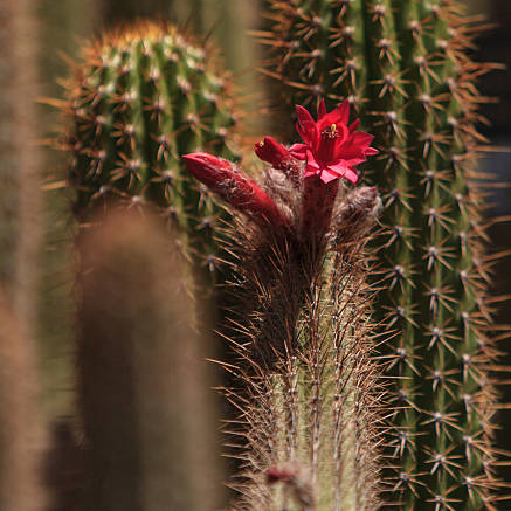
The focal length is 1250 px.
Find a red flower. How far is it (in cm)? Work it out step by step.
Position in the image: (233, 186)
Edge pixels: (187, 154), (283, 221)
Size in the image = sqrt((283 - 187)^2 + (221 - 154)^2) = 117 px
True size ≈ 4.7 cm
Distance from the camera = focal length * true size / size in the image = 1250 * 4.7 / 117 = 50.2 cm
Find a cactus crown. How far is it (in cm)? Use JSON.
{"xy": [421, 184], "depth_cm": 58.3}
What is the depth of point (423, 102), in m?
0.583
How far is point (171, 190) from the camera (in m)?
0.579
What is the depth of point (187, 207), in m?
0.586
